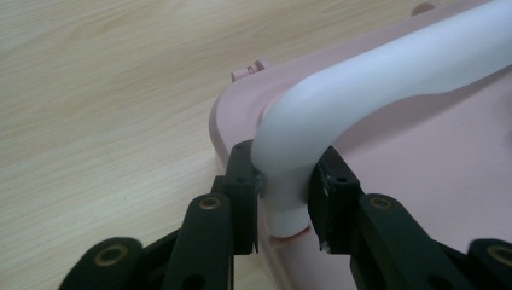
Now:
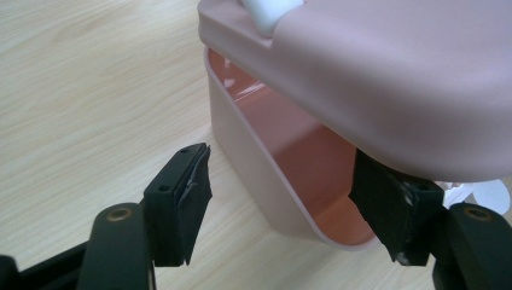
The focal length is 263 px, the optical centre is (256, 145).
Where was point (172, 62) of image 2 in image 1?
[186, 75]
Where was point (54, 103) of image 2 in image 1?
[64, 106]
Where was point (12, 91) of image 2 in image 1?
[24, 88]
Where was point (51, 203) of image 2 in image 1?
[49, 210]
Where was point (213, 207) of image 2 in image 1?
hidden
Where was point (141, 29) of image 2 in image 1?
[160, 35]
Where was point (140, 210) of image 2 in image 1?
on the gripper
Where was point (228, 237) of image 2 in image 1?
hidden
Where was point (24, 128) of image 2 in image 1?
[32, 129]
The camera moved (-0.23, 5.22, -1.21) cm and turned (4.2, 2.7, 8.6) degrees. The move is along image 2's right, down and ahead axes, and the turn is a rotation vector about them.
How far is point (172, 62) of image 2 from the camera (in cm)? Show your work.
In image 1: (186, 75)
Lens distortion: small
Without the rotation = (186, 75) rotated by (-4.2, -2.7, -8.6) degrees = (165, 106)
Parallax in y = 106 - 62 = 44 px
Pixels from centre = 106 - 145 = -39 px
Depth = (focal length * move down - pixels from centre * move ahead) / parallax = (263 * 5.22 - (-39) * (-1.21)) / 44 = (1372.86 - 47.19) / 44 = 1325.67 / 44 = 30.1 cm
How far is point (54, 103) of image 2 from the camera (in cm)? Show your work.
In image 1: (64, 106)
Lens distortion: small
Without the rotation = (64, 106) rotated by (-4.2, -2.7, -8.6) degrees = (43, 155)
Parallax in y = 155 - 103 = 52 px
Pixels from centre = 155 - 145 = 10 px
Depth = (focal length * move down - pixels from centre * move ahead) / parallax = (263 * 5.22 - 10 * (-1.21)) / 52 = (1372.86 - (-12.1)) / 52 = 1384.96 / 52 = 26.6 cm
